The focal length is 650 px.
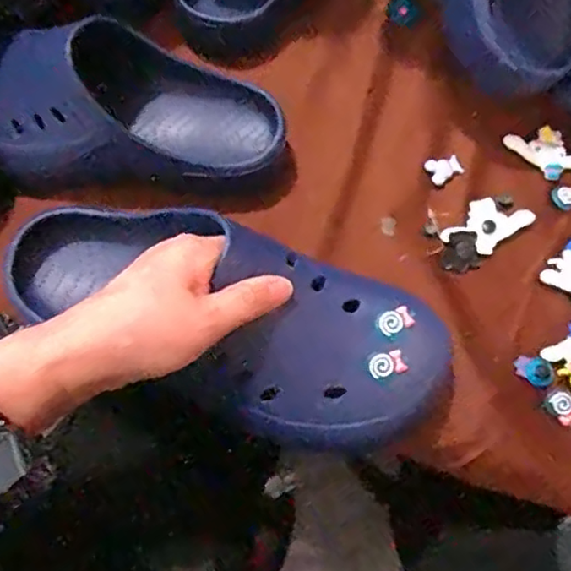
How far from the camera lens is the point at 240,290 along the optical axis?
349mm

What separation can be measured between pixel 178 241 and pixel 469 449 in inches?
9.13

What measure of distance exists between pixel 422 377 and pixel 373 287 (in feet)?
0.200

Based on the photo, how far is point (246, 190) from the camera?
0.458 m

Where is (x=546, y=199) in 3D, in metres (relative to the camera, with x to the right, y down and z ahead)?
(0.192, -0.063, 0.476)

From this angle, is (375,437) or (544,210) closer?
(375,437)

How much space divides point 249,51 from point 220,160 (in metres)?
0.124

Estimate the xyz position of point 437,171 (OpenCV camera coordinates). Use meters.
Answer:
(0.112, -0.085, 0.476)

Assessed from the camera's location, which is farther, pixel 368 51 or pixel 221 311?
pixel 368 51

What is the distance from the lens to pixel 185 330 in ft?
1.061

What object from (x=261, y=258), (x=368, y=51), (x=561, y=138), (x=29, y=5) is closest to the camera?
(x=261, y=258)

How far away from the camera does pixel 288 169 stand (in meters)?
0.460

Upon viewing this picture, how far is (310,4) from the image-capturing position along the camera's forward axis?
49.9 cm

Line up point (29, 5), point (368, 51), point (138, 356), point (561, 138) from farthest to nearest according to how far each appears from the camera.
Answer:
1. point (368, 51)
2. point (561, 138)
3. point (29, 5)
4. point (138, 356)

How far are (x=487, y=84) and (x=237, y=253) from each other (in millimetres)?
254

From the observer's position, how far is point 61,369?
1.038 feet

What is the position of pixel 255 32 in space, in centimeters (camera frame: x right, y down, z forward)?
(-2.3, -19.6, 49.6)

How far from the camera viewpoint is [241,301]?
0.345 meters

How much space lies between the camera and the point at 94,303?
327mm

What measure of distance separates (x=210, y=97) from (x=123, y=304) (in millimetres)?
194

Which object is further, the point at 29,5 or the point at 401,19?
the point at 401,19

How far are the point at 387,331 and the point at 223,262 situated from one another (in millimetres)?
107

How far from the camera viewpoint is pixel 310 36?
0.515 m
